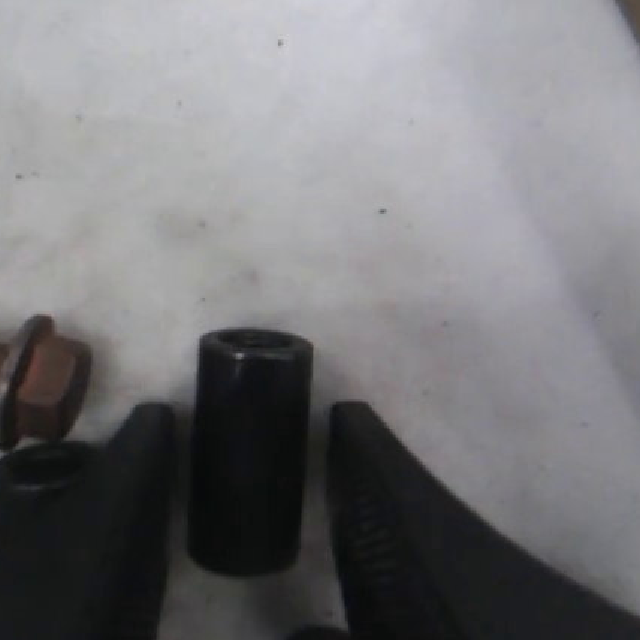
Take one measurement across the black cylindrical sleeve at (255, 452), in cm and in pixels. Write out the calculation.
Real size: about 1.7 cm
Opposite edges: (190, 449), (306, 456)
Size in the image = sqrt((306 - 190)^2 + (456 - 449)^2) = 116 px
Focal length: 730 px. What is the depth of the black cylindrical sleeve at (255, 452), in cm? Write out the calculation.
Distance from the camera = focal length * real size / size in the image = 730 * 1.7 / 116 = 10.7 cm
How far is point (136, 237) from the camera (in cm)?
11.8
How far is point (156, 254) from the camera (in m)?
0.118
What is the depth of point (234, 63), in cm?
11.6
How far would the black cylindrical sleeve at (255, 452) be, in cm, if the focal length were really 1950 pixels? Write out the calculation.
Distance from the camera = focal length * real size / size in the image = 1950 * 1.7 / 116 = 28.6 cm
